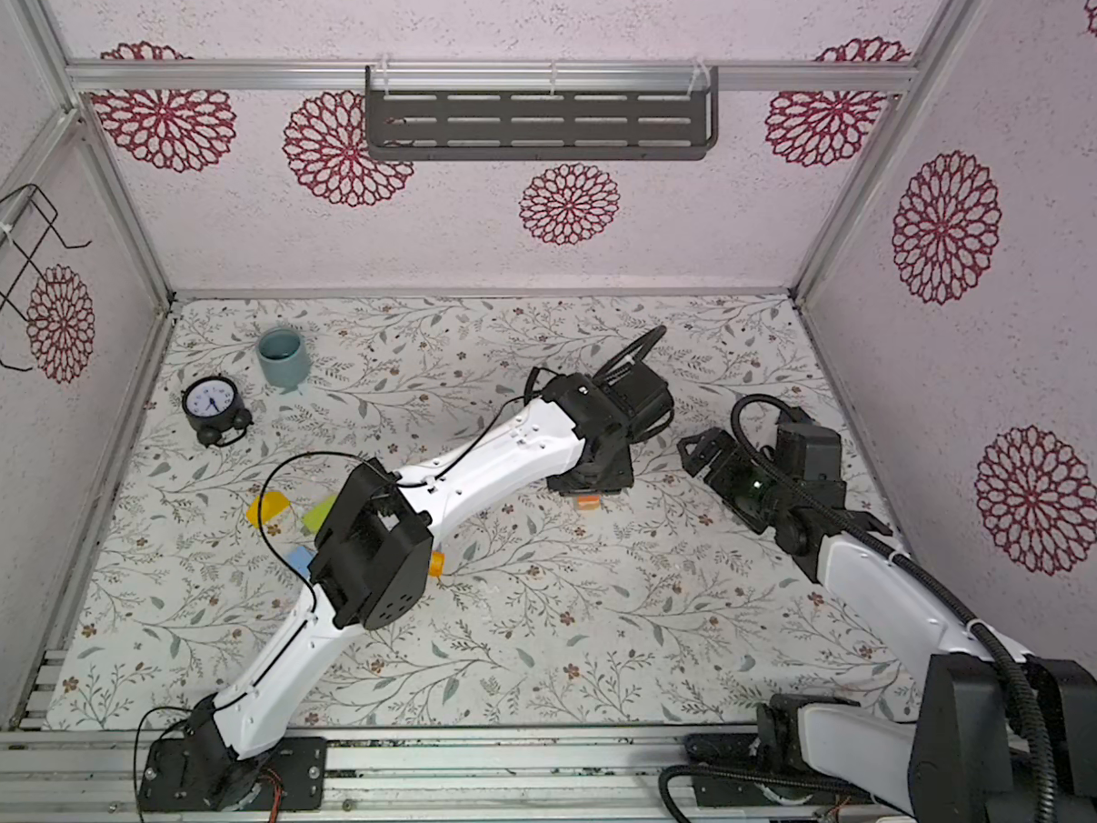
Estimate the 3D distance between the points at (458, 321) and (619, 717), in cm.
66.2
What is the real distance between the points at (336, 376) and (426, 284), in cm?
27.2
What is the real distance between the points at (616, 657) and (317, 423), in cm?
54.5
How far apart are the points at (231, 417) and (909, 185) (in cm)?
108.1
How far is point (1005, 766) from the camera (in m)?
0.414
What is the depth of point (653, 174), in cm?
111.0
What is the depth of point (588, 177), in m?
1.109
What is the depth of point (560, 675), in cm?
82.7
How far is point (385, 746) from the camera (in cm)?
78.6
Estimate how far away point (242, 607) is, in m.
0.878
